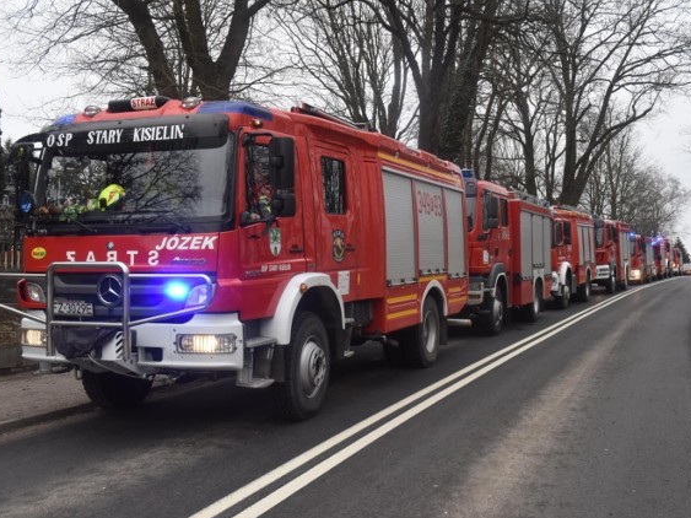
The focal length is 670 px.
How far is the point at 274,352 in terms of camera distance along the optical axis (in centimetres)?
599

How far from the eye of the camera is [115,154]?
6.00 meters

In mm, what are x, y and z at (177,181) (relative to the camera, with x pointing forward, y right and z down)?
(5742, -1435, -665)

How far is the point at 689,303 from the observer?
22039 mm

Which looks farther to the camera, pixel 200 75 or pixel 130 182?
pixel 200 75

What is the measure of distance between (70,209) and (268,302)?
194 cm

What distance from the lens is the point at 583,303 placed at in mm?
22399

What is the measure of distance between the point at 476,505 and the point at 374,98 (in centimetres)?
2236

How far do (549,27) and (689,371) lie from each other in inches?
419

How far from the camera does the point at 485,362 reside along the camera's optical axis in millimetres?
10063

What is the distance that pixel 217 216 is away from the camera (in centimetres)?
553

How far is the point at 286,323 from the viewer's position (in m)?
5.88

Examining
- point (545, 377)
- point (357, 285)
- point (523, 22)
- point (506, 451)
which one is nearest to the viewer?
point (506, 451)

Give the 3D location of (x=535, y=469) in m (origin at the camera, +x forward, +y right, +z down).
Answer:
(5.07, 1.45, 1.61)

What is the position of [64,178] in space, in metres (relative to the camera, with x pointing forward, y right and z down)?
(6.20, -2.58, -0.74)

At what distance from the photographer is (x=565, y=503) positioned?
4.36 m

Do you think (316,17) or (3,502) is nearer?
(3,502)

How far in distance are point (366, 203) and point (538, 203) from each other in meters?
10.4

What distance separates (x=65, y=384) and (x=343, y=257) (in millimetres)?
3963

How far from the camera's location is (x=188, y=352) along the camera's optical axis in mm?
5429

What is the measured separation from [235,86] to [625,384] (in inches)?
410

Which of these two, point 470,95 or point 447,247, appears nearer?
point 447,247

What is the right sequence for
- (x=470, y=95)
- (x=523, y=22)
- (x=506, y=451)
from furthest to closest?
(x=470, y=95) → (x=523, y=22) → (x=506, y=451)
